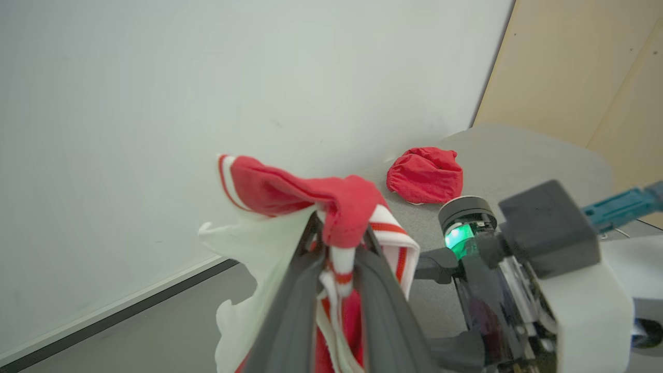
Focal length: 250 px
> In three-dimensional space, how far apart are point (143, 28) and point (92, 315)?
64.5 centimeters
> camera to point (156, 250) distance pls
61.9 centimeters
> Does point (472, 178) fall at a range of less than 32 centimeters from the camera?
no
